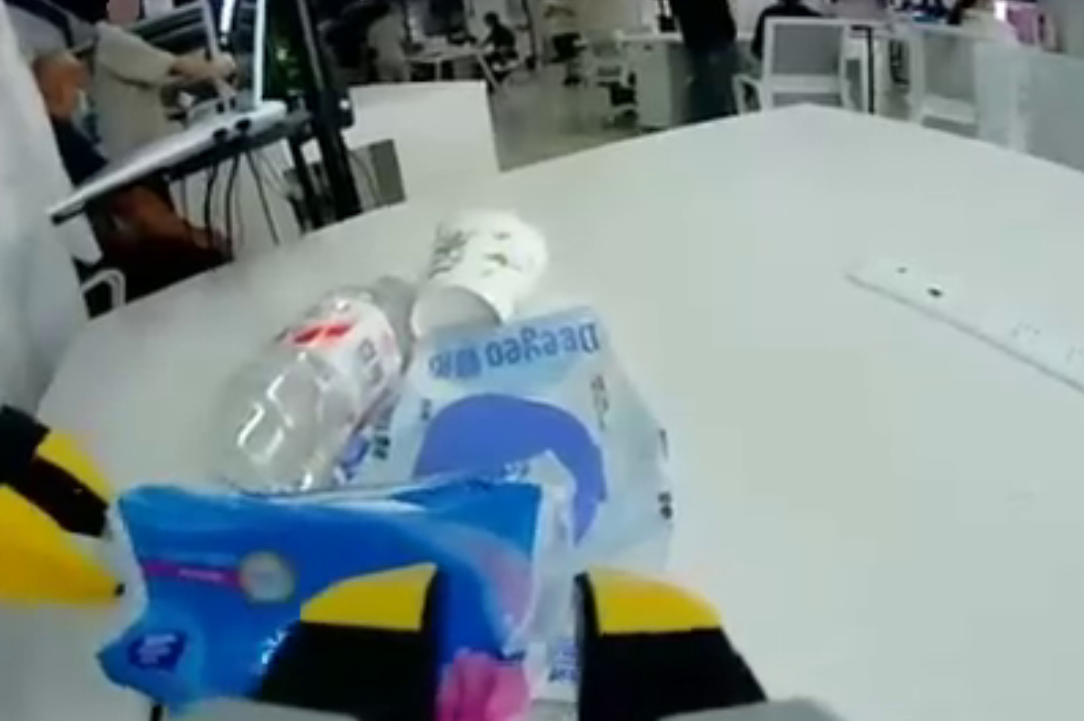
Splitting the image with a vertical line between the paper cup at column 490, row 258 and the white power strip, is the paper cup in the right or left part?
Left.

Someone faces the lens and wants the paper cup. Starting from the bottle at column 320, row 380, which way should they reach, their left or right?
Left.

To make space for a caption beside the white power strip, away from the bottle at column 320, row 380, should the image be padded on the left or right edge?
Right.

